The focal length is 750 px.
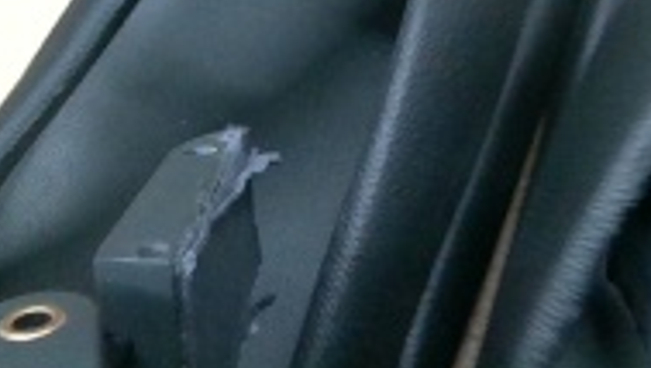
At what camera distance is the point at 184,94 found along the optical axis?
166mm

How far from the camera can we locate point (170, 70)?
168 millimetres

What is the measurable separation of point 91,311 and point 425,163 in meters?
0.050

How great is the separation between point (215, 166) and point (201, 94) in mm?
79

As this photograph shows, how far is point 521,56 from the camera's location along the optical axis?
0.377 ft

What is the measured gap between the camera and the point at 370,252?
0.090 metres

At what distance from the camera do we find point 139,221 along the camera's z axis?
79 millimetres

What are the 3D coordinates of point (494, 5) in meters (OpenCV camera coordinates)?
(0.026, -0.027, 0.112)

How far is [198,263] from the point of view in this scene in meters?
0.076

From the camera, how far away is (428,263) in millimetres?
108

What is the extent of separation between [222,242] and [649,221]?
5.0cm

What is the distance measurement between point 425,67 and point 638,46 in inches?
1.21

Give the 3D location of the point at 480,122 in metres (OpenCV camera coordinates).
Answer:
(0.023, -0.009, 0.109)

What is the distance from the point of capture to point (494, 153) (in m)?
0.106

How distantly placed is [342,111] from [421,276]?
0.186ft

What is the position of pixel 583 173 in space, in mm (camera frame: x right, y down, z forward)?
(29, -1, 84)

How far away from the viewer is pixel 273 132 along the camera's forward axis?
16.0cm
